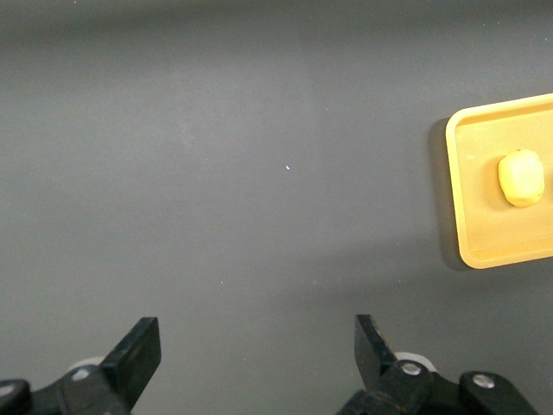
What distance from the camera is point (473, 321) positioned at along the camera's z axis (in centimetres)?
59.1

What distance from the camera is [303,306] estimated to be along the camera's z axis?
1.915ft

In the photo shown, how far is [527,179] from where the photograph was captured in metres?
0.520

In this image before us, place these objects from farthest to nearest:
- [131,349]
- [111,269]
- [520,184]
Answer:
[111,269] → [520,184] → [131,349]

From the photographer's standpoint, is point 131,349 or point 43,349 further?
point 43,349

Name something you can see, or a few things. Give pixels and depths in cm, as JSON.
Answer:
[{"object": "potato", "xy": [521, 177], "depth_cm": 52.0}, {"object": "tray", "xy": [480, 224], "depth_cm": 57.0}]

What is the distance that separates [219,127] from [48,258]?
36.8 cm

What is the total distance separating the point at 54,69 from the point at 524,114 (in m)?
0.776

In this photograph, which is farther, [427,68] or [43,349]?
[43,349]

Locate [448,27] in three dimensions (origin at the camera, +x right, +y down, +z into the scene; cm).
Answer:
(27.6, -30.0, 54.1)

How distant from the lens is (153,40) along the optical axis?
0.535 meters

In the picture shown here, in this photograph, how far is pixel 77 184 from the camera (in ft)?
1.826

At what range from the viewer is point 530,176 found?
519 millimetres

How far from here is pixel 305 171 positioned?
560 mm

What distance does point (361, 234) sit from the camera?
572 millimetres

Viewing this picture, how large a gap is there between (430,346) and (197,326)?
416mm

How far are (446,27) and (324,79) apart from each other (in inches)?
8.48

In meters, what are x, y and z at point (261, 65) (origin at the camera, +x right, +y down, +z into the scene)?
(-0.029, -0.237, 0.542)
